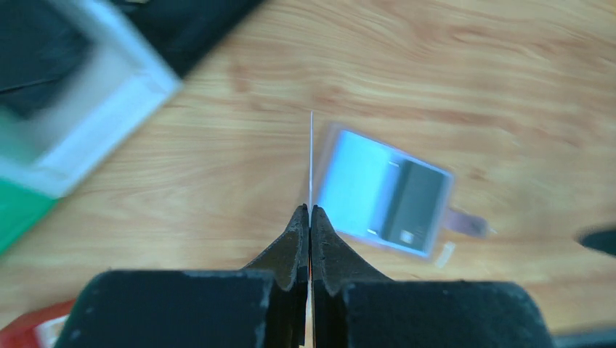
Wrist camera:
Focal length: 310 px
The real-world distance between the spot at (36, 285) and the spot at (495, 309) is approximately 0.328 metres.
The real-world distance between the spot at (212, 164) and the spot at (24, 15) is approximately 0.167 metres.
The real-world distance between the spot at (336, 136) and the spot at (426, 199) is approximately 0.116 metres.
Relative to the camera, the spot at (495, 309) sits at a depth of 0.032 metres.
